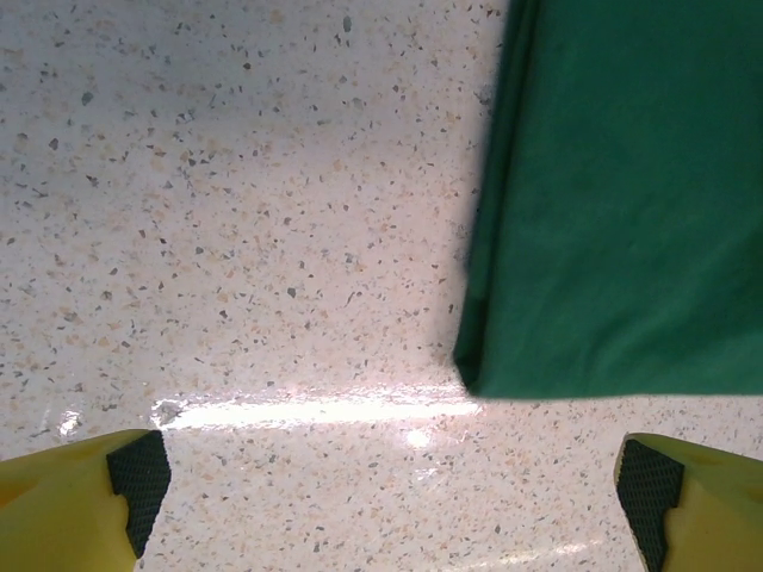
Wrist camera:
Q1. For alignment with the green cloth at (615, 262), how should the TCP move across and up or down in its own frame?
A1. Right by 11.5 cm, down by 2.4 cm.

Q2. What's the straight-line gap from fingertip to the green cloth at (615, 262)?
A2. 19.0 cm.

